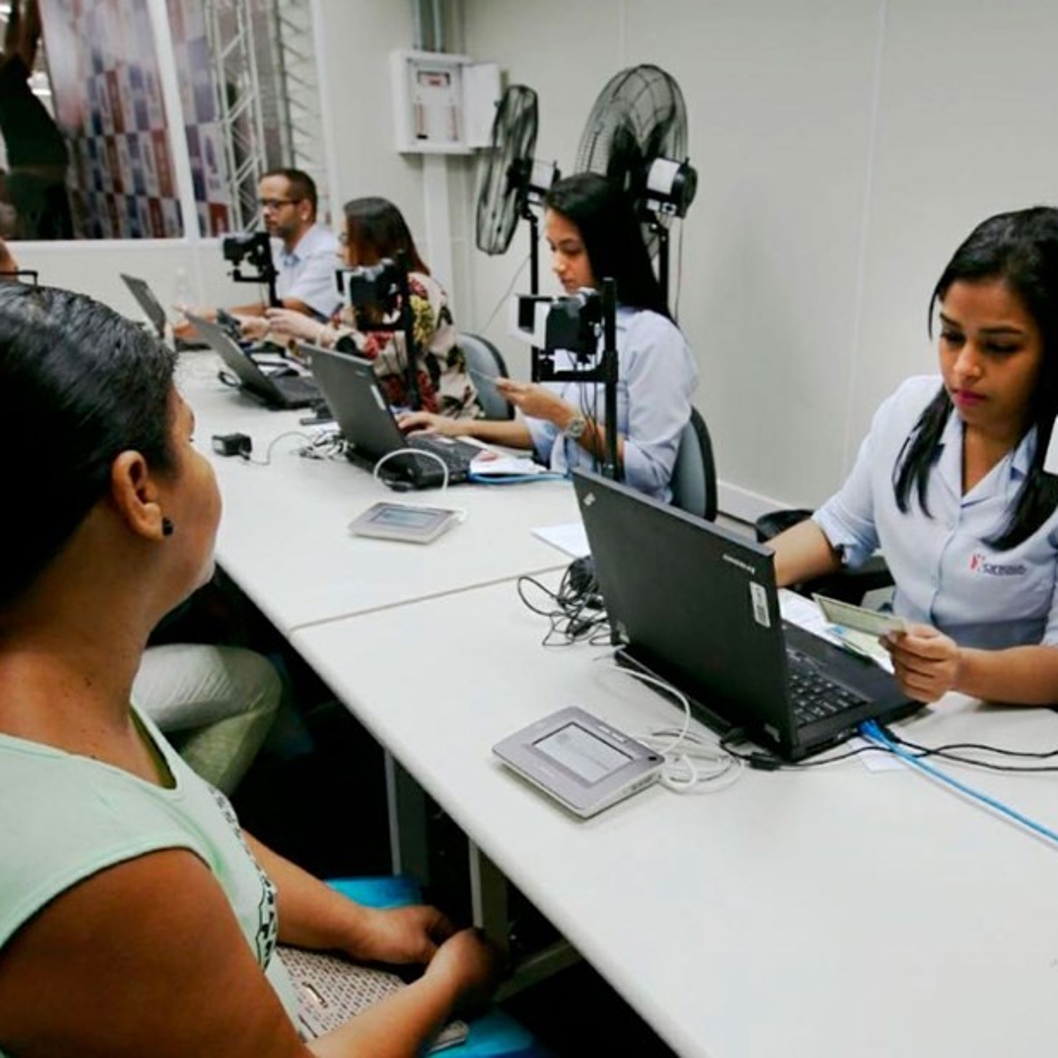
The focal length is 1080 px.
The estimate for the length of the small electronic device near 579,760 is 168 millimeters.
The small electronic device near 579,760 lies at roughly 1095 millimeters from the camera.
